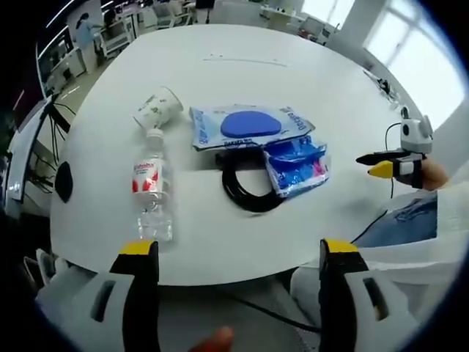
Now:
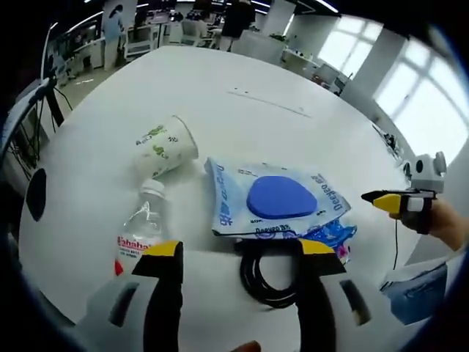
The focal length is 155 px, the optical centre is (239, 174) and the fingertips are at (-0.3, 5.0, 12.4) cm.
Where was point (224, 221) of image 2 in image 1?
[202, 142]
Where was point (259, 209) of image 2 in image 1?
[230, 132]
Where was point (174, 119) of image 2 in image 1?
[162, 88]
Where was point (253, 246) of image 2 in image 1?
[228, 160]
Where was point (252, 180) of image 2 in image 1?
[224, 116]
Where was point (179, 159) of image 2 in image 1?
[170, 112]
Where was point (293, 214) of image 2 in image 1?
[258, 133]
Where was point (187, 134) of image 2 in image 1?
[172, 95]
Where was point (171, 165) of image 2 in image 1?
[165, 118]
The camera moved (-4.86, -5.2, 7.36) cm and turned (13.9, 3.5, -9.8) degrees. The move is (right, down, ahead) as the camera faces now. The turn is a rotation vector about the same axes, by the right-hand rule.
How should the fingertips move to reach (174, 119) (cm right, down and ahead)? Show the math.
Same point in image 1: (162, 88)
Lens distortion: too large to triangulate
Estimated depth ≈ 18.2 cm
Right of the camera ≈ -8.6 cm
Down from the camera ≈ -7.1 cm
From the fingertips = (right, down, depth) - fingertips = (-8.6, -7.1, 18.2) - (-0.3, 5.0, 12.4) = (-8.3, -12.1, 5.8) cm
Between the fingers? no
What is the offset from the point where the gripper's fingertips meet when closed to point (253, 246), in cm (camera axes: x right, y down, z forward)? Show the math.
Same point in image 1: (228, 160)
Lens distortion: too large to triangulate
Estimated depth ≈ 17.3 cm
Right of the camera ≈ 1.7 cm
Down from the camera ≈ 8.8 cm
From the fingertips = (right, down, depth) - fingertips = (1.7, 8.8, 17.3) - (-0.3, 5.0, 12.4) = (2.0, 3.8, 4.9) cm
Between the fingers? no
